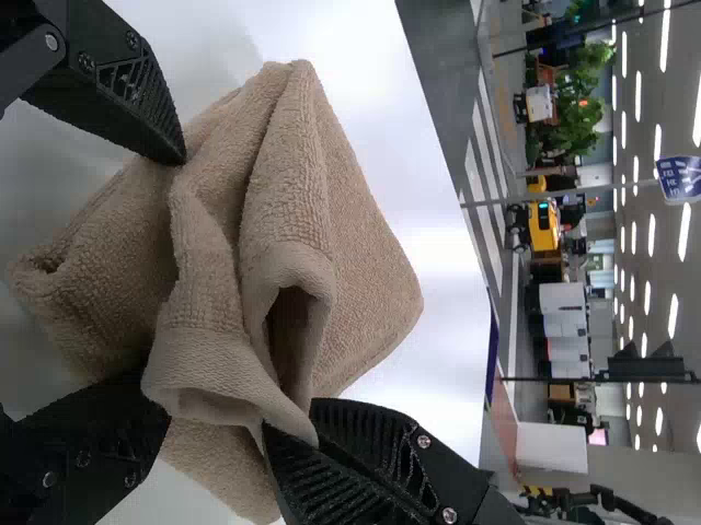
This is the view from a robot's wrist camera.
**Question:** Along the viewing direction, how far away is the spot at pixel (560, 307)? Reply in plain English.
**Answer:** The camera sees the spot at pixel (560, 307) at a depth of 318.6 in.

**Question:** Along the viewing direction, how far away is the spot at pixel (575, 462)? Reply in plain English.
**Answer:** The camera sees the spot at pixel (575, 462) at a depth of 220.9 in.

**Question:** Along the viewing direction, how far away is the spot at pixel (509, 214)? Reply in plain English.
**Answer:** The camera sees the spot at pixel (509, 214) at a depth of 280.2 in.

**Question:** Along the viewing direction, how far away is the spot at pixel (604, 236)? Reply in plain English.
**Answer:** The camera sees the spot at pixel (604, 236) at a depth of 332.4 in.

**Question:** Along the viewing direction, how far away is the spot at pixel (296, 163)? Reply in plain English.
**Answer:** The camera sees the spot at pixel (296, 163) at a depth of 7.1 in.

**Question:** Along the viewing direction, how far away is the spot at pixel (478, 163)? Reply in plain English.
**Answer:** The camera sees the spot at pixel (478, 163) at a depth of 203.9 in.

